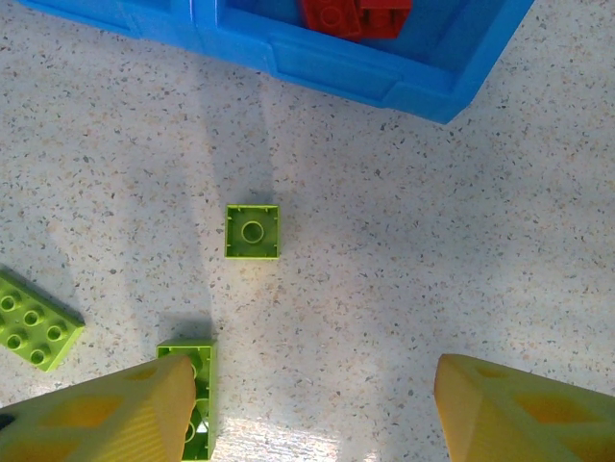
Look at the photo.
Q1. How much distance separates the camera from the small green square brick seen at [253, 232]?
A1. 224 mm from the camera.

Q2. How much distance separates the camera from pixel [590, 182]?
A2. 260 mm from the camera.

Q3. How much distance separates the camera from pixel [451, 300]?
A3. 247 mm from the camera.

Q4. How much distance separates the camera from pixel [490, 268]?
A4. 250 mm from the camera.

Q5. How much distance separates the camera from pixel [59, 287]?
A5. 232 mm from the camera.

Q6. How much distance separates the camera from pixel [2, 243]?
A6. 232 mm from the camera.

